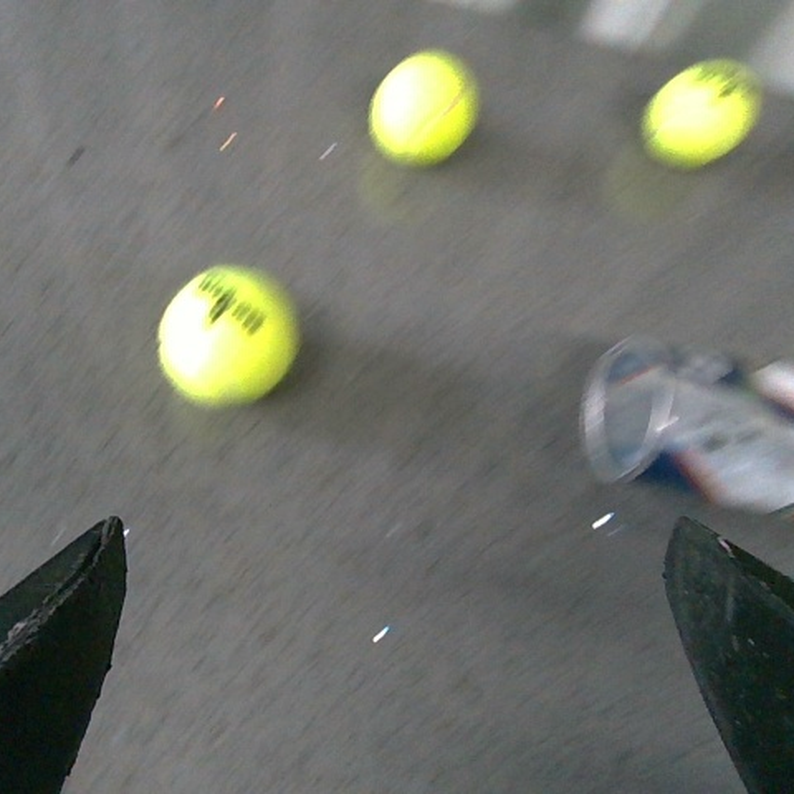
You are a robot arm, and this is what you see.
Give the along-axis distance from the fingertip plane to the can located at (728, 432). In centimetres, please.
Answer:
20.0
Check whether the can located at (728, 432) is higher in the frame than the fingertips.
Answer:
yes
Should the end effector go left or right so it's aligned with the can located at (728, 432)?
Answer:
right
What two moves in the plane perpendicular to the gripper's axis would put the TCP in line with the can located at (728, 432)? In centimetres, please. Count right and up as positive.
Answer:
(19.1, -10.6)
